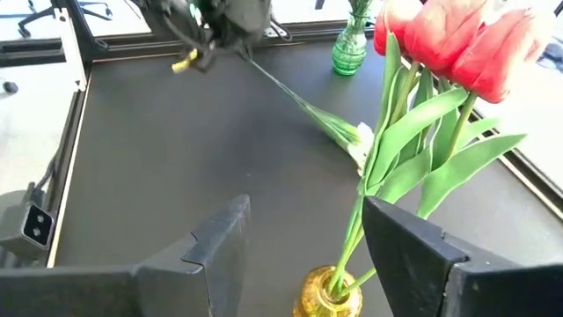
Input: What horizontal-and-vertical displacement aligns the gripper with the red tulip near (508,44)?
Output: 83 millimeters to the right, 59 millimeters up
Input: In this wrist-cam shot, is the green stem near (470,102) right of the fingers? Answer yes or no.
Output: yes
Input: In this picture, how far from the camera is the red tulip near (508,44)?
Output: 119 millimeters
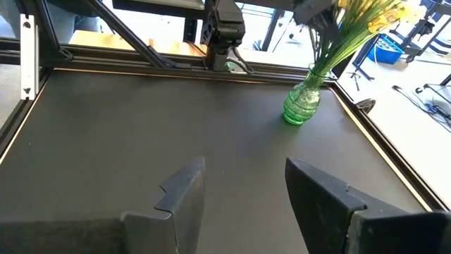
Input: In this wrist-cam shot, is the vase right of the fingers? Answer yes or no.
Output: yes
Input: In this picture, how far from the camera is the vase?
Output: 510 millimeters
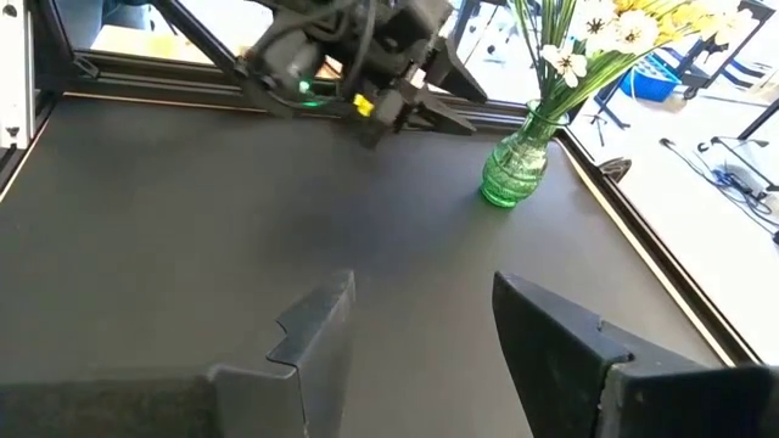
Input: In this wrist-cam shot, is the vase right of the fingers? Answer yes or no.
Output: yes
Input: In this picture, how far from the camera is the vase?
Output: 503 millimeters
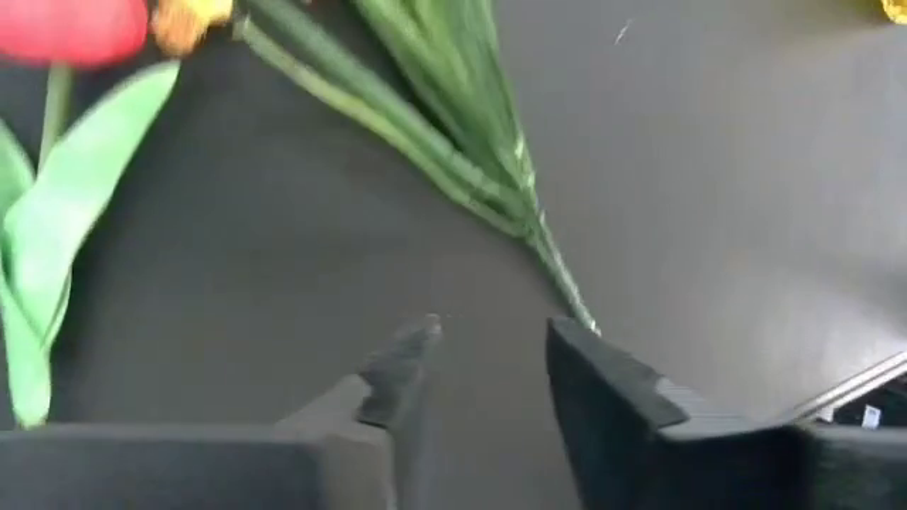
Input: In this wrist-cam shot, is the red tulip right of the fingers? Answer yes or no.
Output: no
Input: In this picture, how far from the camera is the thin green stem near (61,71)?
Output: 116 millimeters
